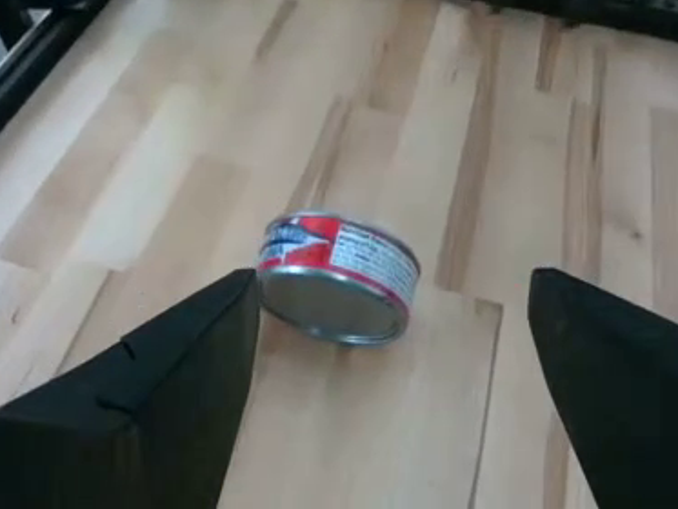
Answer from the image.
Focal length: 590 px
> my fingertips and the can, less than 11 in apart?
Yep.
